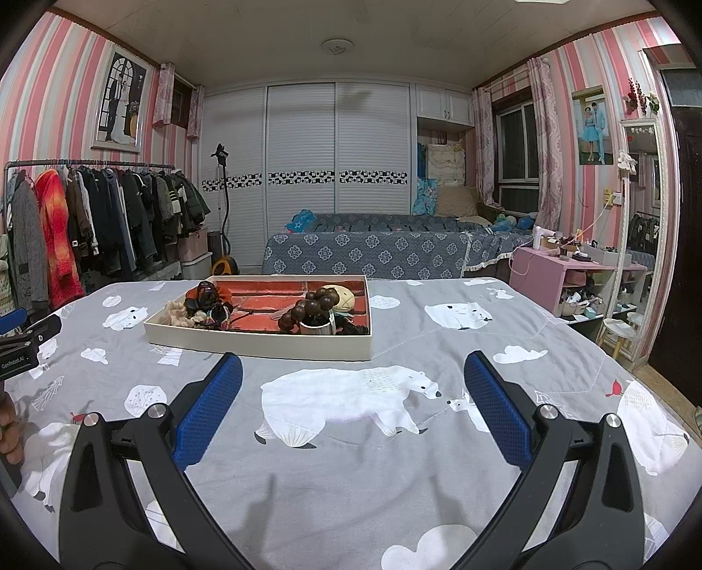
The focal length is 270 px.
**Question:** Depth-wise, which is further back, the surface at column 240, row 144 or the surface at column 365, row 344?
**Answer:** Probably the surface at column 240, row 144.

**Question:** Estimate the camera's range to the surface at column 334, row 47.
**Answer:** I'd say 6.9 feet.

**Question:** What's the distance from my viewpoint to the surface at column 134, row 188?
**Answer:** Around 4.7 feet.

**Question:** Depth estimate for the surface at column 390, row 124, please.
**Answer:** Around 10.5 feet.

**Question:** Measure the surface at column 573, row 178 to the surface at column 303, row 289, straight line.
**Answer:** Looks like 8.3 feet.

**Question:** Camera-to-surface at column 573, row 178 range?
**Answer:** Somewhere near 5.5 feet.

**Question:** how far is it the surface at column 365, row 344 to the surface at column 390, row 124
**Answer:** 12.0 feet or so.

